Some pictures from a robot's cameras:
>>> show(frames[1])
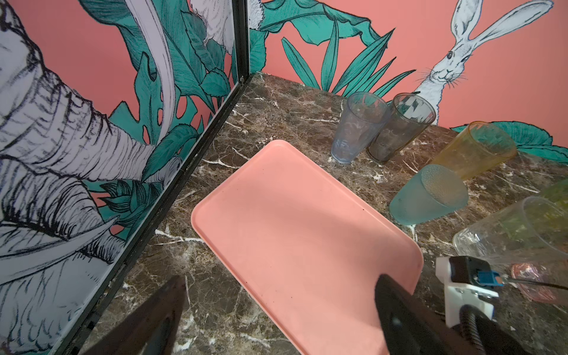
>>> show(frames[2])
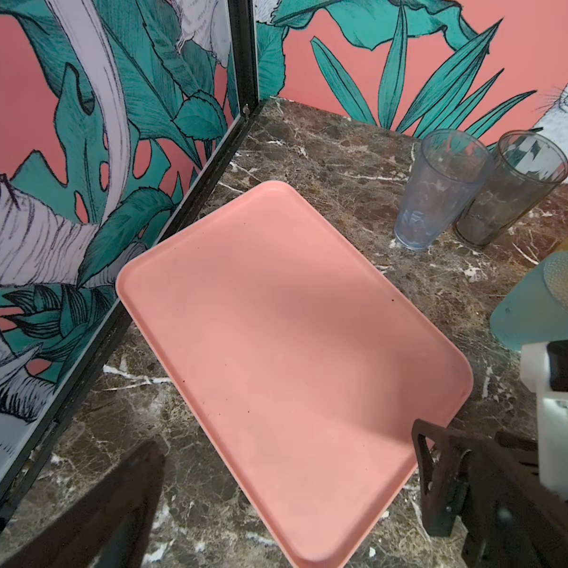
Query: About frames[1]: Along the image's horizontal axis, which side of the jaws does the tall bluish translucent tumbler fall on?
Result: Right
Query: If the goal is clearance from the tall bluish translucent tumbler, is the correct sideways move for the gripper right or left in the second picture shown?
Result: Left
